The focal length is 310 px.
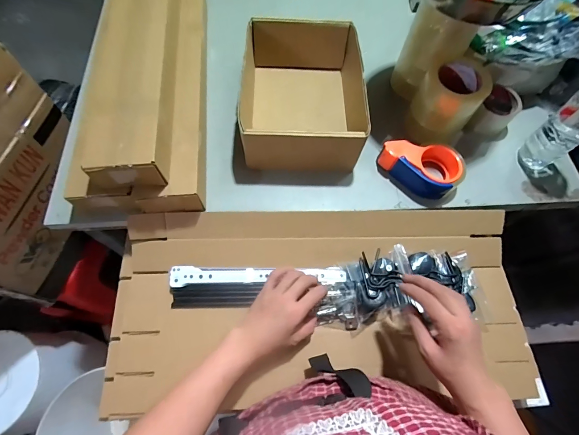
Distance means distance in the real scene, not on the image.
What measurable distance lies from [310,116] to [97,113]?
1.274ft

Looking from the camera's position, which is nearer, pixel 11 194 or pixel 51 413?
pixel 11 194

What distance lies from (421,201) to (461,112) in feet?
0.580

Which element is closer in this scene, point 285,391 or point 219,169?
point 285,391

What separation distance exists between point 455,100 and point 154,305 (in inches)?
25.06

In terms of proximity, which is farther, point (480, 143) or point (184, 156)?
point (480, 143)

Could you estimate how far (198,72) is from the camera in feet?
1.989

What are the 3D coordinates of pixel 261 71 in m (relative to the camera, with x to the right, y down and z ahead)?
(-0.062, -0.327, 0.699)

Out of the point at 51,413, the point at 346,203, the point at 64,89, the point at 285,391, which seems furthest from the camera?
the point at 64,89

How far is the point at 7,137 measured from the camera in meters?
0.572

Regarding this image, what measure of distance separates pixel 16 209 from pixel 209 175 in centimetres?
39.1

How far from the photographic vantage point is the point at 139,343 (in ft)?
1.661

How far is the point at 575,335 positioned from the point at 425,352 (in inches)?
18.80

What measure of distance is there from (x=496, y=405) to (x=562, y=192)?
1.543ft

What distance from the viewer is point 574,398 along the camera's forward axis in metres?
1.162

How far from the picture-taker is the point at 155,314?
1.712ft

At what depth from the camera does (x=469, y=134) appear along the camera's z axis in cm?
65.5

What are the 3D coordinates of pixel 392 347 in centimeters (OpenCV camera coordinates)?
(17.1, 21.6, 51.9)

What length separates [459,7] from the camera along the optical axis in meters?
0.483

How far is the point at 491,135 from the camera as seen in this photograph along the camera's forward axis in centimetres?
65.9

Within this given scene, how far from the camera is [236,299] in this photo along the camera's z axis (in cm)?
53.2

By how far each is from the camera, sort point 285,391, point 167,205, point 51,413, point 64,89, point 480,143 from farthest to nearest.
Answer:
1. point 64,89
2. point 51,413
3. point 480,143
4. point 167,205
5. point 285,391

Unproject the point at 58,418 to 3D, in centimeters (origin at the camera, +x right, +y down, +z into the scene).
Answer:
(-59.0, 51.4, 79.8)
